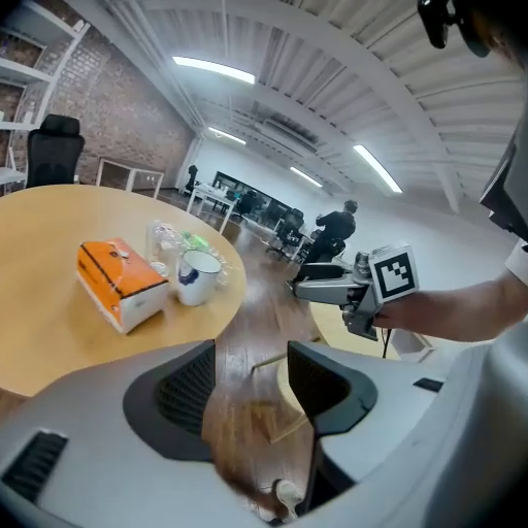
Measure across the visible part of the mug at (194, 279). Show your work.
True size ≈ 10.8 cm
Edges: (187, 304), (203, 252)
Apparent size = √((203 - 187)² + (304 - 252)²) = 54 px
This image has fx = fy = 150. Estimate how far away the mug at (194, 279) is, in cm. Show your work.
Distance from the camera = focal length · true size / apparent size = 150 · 10.8 / 54 = 30.0 cm
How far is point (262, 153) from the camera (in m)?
4.84
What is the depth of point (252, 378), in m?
0.91
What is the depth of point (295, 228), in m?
3.52
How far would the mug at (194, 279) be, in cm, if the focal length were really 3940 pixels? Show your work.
Distance from the camera = focal length · true size / apparent size = 3940 · 10.8 / 54 = 788.0 cm
